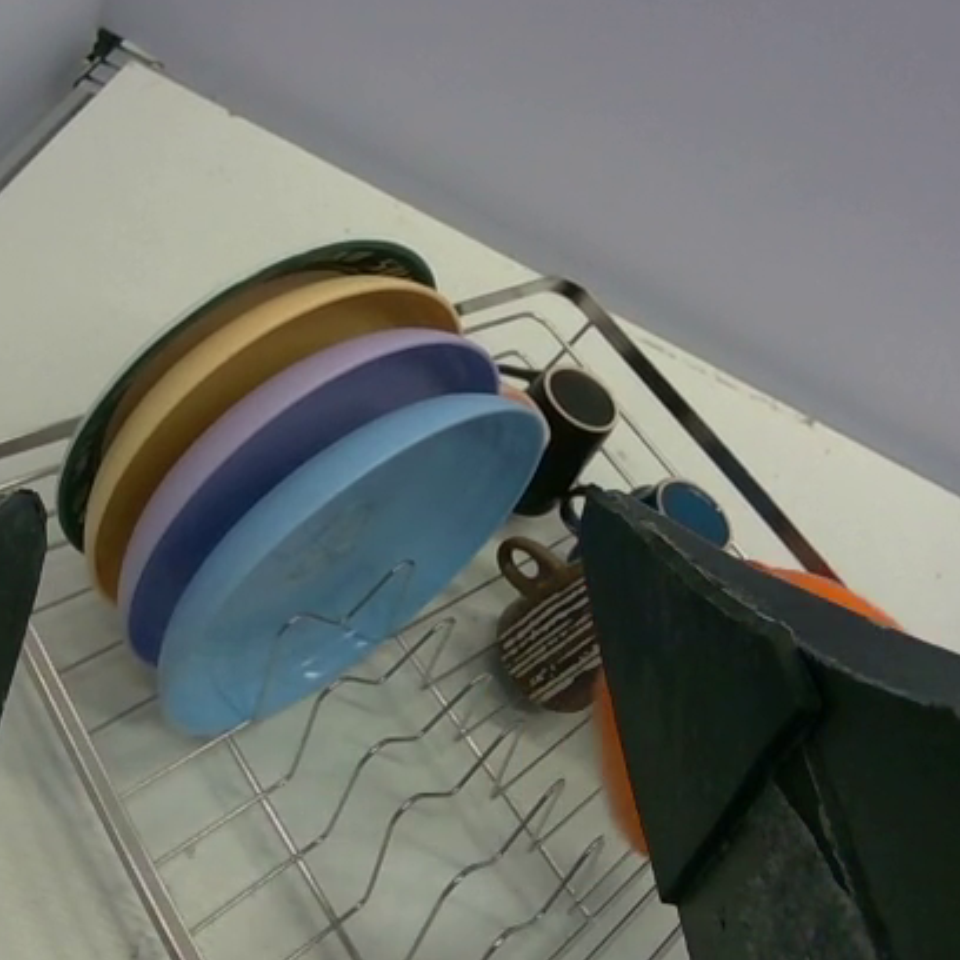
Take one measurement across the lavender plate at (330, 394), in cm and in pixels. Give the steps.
Physical span ≈ 15.6 cm
Edge pixels: (119, 594), (444, 335)
Apparent span = √((444 − 119)² + (594 − 335)²) = 416 px
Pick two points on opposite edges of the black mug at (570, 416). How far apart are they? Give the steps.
Physical span ≈ 7.5 cm
Edge pixels: (563, 494), (576, 368)
Apparent span = √((576 − 563)² + (494 − 368)²) = 127 px
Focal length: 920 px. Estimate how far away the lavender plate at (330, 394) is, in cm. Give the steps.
Depth = focal length × physical span ÷ apparent span = 920 × 15.6 ÷ 416 = 34.5 cm
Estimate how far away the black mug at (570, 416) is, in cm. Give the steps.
Depth = focal length × physical span ÷ apparent span = 920 × 7.5 ÷ 127 = 54.3 cm
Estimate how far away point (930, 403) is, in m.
0.795
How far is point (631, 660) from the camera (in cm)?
12.4
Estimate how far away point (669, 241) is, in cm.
75.3
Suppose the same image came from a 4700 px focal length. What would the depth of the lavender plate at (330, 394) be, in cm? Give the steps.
Depth = focal length × physical span ÷ apparent span = 4700 × 15.6 ÷ 416 = 176.2 cm
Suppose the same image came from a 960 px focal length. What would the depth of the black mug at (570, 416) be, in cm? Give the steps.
Depth = focal length × physical span ÷ apparent span = 960 × 7.5 ÷ 127 = 56.7 cm
